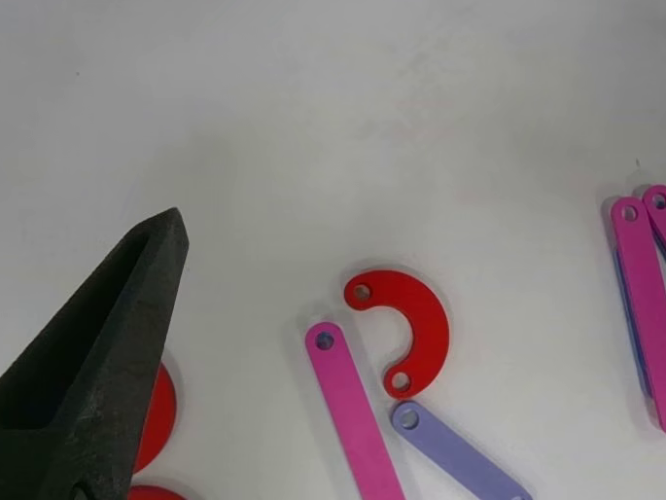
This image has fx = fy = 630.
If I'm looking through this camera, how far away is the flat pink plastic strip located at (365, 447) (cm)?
Roughly 31.0 cm.
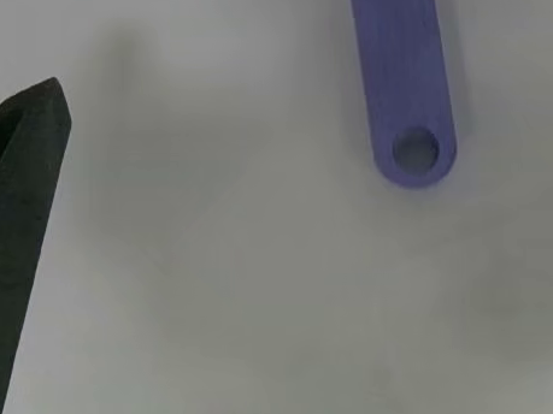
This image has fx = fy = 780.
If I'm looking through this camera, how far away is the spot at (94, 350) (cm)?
Roughly 18.0 cm.
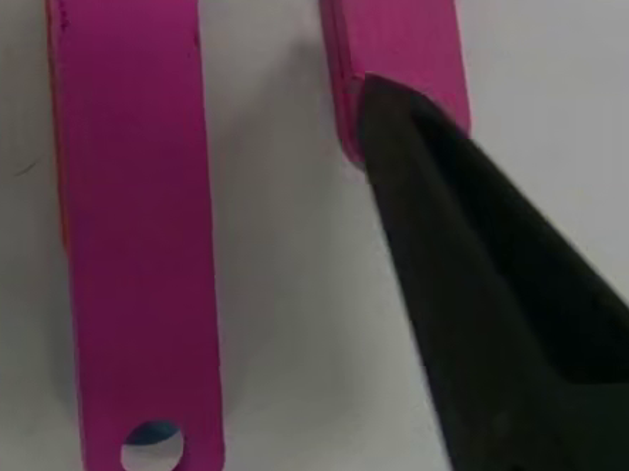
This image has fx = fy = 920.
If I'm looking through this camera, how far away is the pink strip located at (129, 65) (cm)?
Roughly 12.0 cm.
